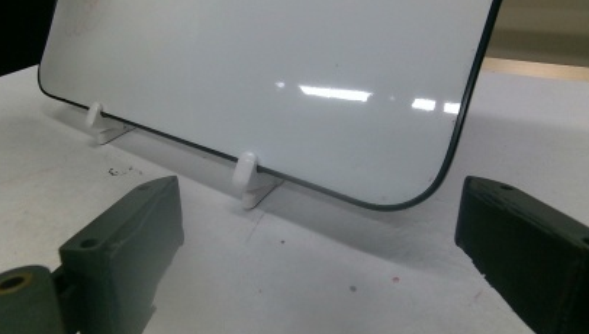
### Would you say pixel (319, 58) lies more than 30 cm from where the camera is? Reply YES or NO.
NO

